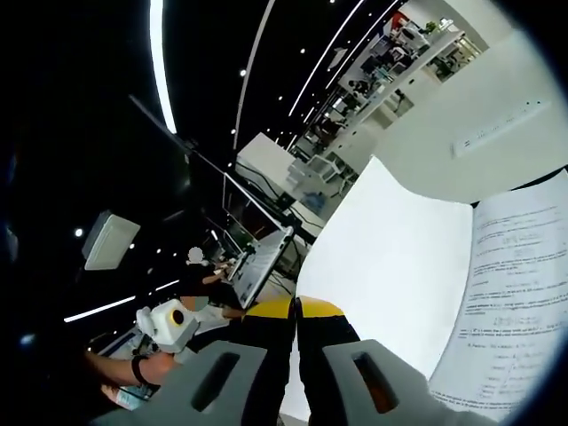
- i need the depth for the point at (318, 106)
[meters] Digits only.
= 4.932
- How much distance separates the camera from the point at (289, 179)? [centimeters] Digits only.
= 437.9
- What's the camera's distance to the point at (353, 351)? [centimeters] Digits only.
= 5.5
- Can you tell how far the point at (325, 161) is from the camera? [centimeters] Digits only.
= 311.2
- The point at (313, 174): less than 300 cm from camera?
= No
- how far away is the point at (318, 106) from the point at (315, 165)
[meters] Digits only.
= 2.901
